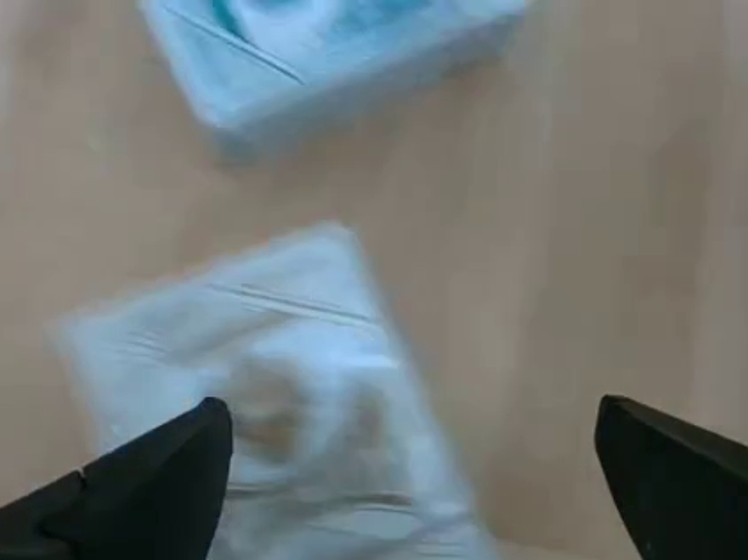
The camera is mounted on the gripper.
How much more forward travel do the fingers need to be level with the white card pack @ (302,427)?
15 mm.
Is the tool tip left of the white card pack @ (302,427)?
No.
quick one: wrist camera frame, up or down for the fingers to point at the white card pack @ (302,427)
Down.
